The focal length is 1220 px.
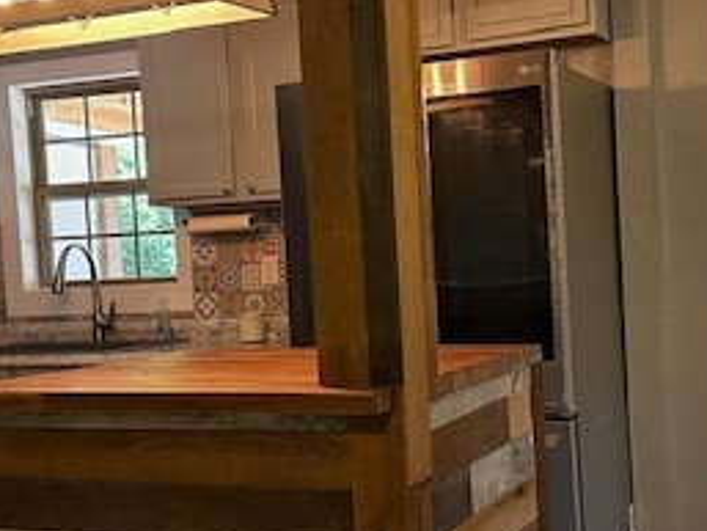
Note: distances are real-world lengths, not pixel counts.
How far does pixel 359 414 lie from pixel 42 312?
351 cm

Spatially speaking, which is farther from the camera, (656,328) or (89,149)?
(89,149)

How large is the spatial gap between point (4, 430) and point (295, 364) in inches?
22.8

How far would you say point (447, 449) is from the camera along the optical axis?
2192 mm

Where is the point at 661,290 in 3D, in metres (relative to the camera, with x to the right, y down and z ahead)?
(1.06, 0.09, 4.19)

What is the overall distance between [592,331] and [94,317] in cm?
221

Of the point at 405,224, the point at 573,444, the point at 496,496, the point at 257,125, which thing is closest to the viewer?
the point at 405,224

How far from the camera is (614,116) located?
4.22m

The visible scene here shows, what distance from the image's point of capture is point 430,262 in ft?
7.02

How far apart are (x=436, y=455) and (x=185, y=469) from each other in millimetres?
443

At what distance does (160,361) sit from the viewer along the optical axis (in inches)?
111

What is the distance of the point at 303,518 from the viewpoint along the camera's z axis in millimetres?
2051

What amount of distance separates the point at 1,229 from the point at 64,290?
16.2 inches

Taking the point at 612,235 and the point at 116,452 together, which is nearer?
the point at 116,452

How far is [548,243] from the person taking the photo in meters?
3.56

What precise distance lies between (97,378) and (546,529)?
3.50 ft

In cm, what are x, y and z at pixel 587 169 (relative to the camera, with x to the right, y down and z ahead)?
(73, -30, 383)

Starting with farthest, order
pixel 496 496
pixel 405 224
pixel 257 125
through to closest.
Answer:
pixel 257 125, pixel 496 496, pixel 405 224

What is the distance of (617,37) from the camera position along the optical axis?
4170 mm

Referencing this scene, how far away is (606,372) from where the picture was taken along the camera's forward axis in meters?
3.95

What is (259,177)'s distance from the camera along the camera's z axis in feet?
14.8

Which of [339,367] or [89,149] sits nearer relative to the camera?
[339,367]

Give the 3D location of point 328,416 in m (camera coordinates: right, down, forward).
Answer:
(-0.04, 0.25, 2.02)
